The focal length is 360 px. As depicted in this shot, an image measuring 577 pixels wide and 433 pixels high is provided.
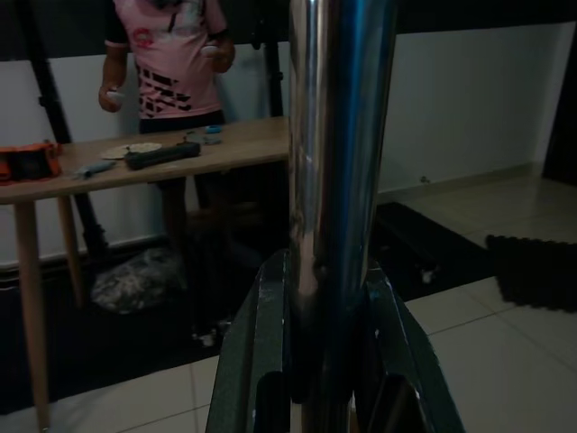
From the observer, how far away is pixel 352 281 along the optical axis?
0.072 metres

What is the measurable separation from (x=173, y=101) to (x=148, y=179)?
57.5 cm

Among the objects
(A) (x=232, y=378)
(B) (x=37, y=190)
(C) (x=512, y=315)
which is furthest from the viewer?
(C) (x=512, y=315)

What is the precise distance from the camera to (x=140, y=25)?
1.210 metres

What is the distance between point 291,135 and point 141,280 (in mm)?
1473

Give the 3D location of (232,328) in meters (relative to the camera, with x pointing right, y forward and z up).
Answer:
(-0.012, 0.077, -0.024)

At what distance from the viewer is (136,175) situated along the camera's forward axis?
0.834 metres

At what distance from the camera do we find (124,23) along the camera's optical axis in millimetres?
1223

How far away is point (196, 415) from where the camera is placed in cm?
96.8

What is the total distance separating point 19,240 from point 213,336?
2.007 ft

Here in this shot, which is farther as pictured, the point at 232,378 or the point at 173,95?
the point at 173,95

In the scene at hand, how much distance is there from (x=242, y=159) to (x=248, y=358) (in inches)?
33.62

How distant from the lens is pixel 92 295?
1.396 meters

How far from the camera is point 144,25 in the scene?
3.969 ft

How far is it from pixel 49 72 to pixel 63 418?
3.807ft

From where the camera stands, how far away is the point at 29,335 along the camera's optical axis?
91.9cm

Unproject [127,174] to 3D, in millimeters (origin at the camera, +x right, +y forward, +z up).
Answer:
(-372, 835, 96)

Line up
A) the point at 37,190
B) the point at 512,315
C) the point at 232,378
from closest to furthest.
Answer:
the point at 232,378
the point at 37,190
the point at 512,315

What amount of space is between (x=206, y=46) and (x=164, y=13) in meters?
0.168

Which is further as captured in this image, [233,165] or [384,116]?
[233,165]

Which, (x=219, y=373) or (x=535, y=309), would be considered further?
(x=535, y=309)

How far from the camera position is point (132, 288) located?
1378 millimetres

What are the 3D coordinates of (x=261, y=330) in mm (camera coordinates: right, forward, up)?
(-5, 70, -22)
